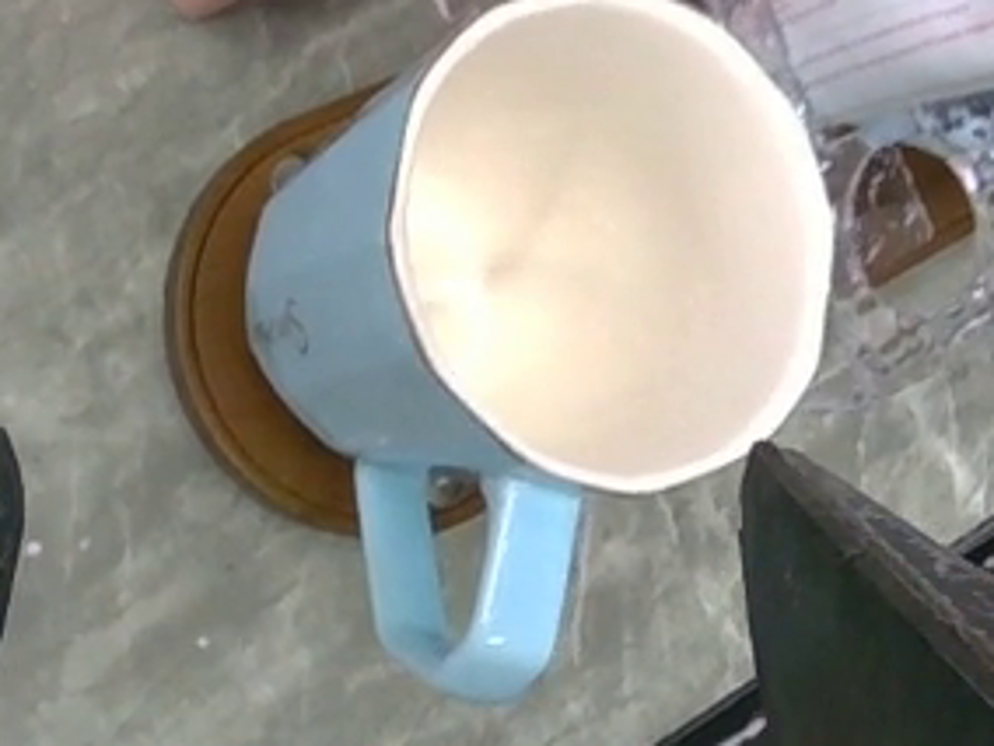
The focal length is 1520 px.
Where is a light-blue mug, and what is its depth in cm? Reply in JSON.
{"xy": [537, 271], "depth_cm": 32.5}
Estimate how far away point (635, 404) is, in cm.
27.1
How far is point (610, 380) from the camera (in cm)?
28.3
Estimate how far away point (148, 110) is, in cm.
35.7
